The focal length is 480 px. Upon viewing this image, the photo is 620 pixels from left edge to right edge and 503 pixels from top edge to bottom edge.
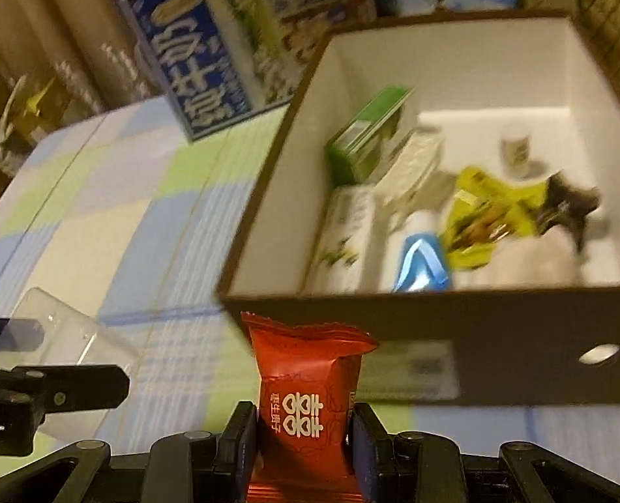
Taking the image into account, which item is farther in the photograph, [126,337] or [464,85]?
[464,85]

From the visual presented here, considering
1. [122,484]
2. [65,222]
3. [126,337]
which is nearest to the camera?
[122,484]

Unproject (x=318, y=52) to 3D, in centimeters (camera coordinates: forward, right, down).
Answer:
(43.7, 0.8, -18.9)

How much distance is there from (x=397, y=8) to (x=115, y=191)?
1.414ft

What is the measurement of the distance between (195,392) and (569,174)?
14.70 inches

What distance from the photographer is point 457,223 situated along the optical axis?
382 millimetres

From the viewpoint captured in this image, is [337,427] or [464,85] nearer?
[337,427]

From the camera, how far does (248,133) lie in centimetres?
59.1

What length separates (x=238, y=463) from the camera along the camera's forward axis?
0.098 m

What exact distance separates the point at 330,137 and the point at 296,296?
0.247m

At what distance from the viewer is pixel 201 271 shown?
0.445m

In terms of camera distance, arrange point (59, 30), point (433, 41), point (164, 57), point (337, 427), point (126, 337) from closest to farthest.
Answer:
point (337, 427) → point (126, 337) → point (433, 41) → point (164, 57) → point (59, 30)

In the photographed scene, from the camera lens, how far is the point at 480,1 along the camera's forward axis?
0.439 m

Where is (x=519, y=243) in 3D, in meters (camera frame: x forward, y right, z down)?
(0.290, 0.132, -0.007)

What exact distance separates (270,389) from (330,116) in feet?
1.188

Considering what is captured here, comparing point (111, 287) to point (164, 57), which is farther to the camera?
point (164, 57)

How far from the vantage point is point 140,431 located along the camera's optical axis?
34.0cm

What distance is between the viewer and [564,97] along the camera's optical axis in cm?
45.3

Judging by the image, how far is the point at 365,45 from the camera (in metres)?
0.467

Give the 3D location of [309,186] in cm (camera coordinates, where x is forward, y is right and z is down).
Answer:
(38.6, 0.0, -5.2)

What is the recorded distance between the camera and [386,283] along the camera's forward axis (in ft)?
1.224

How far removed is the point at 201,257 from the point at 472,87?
32.8cm

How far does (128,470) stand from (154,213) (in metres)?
0.478
